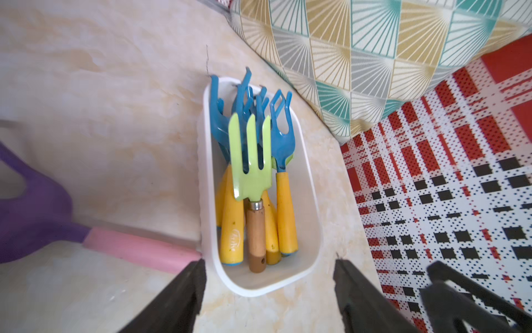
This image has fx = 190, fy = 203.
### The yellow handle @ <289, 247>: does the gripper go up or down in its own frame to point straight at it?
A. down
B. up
A.

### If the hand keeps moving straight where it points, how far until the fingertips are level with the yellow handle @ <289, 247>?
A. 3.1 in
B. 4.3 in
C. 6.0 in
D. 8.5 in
B.

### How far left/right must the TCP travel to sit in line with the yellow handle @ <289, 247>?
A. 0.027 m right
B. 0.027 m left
A.

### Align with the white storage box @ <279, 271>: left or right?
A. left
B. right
B.

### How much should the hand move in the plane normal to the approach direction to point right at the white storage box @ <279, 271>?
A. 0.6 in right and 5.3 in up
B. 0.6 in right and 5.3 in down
B.

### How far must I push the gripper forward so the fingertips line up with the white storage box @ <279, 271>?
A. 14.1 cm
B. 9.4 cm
B.

